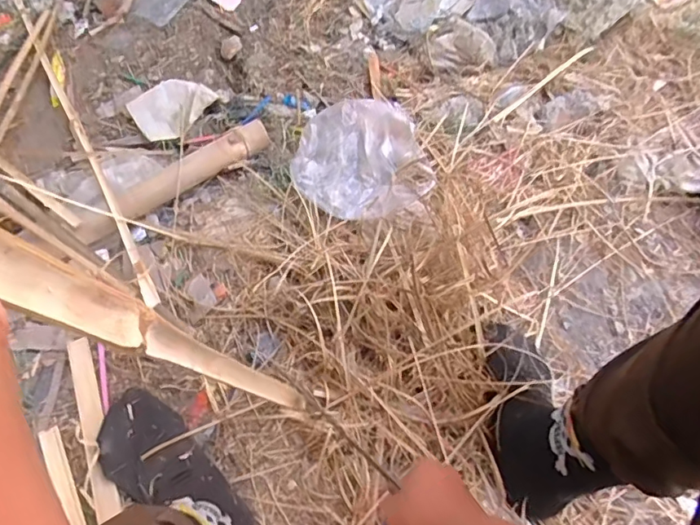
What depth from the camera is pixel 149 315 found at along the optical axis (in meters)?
0.34

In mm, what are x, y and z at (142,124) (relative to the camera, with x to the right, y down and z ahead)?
(-361, -239, 874)

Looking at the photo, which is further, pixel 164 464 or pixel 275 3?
pixel 275 3

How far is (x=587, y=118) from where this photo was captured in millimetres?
886

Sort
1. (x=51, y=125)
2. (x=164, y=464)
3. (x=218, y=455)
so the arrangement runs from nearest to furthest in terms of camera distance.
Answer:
(x=164, y=464)
(x=218, y=455)
(x=51, y=125)

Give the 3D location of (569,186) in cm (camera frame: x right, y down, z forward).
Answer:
(34.1, -11.9, 82.3)

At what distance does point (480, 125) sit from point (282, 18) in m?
0.45

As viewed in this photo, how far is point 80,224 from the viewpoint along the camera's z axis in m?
0.76

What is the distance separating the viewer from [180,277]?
78.0cm

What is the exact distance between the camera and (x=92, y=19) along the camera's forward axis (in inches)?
39.18

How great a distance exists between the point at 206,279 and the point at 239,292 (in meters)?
0.06

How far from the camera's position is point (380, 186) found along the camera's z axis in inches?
30.42

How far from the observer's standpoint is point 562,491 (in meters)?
0.55

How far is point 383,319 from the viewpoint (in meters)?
0.69

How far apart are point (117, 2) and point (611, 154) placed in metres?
0.97

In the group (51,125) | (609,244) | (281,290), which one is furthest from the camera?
(51,125)

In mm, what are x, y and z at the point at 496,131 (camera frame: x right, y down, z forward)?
(243, -218, 872)

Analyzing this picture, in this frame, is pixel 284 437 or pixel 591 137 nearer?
pixel 284 437

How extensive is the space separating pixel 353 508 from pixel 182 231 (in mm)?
477

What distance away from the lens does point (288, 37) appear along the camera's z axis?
98.8 centimetres

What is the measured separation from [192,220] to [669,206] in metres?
0.76

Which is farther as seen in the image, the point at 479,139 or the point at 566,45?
the point at 566,45

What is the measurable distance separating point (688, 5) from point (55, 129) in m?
1.21
